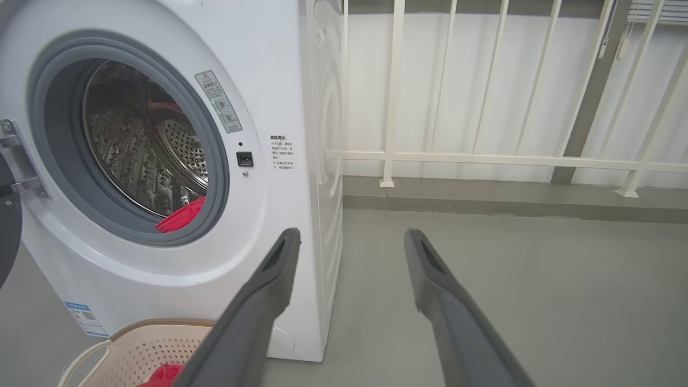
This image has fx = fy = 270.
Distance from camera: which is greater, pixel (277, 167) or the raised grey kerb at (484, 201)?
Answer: the raised grey kerb at (484, 201)
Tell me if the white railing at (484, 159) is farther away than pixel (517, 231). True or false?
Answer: true
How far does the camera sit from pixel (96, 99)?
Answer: 0.516 m
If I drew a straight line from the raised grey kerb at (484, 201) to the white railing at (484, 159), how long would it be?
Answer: 0.216 m
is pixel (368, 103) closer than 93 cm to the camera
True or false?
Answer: false
